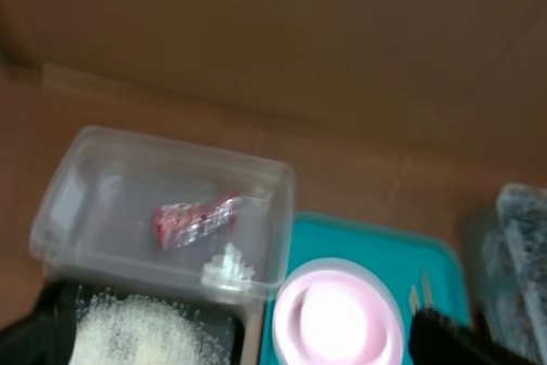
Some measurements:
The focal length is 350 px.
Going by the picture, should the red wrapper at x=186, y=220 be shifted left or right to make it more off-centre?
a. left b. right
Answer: a
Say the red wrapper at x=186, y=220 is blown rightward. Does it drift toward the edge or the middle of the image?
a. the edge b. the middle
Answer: b
